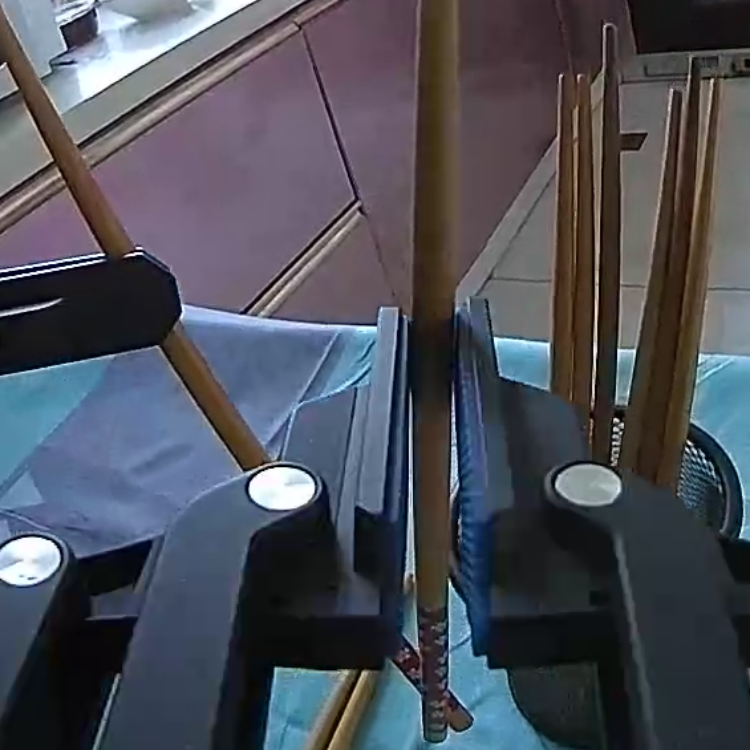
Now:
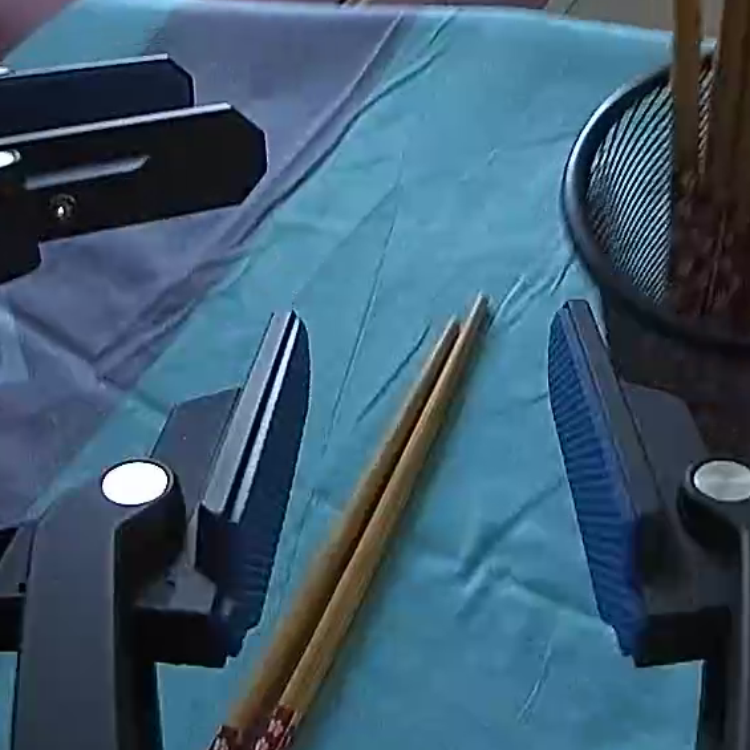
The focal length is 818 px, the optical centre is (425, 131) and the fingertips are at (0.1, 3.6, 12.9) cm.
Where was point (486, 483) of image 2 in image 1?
[416, 711]
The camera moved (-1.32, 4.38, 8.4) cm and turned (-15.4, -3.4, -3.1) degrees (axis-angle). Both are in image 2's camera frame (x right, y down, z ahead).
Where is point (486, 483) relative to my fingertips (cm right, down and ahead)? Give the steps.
Match in image 1: (416, 711)
Lens distortion: too large to triangulate
Depth ≈ 21.3 cm
Right of the camera ≈ 1.7 cm
Down from the camera ≈ 9.8 cm
Offset = (right, down, depth) − fingertips = (1.7, 9.8, 21.3) − (0.1, 3.6, 12.9) = (1.6, 6.2, 8.4) cm
Between the fingers? no
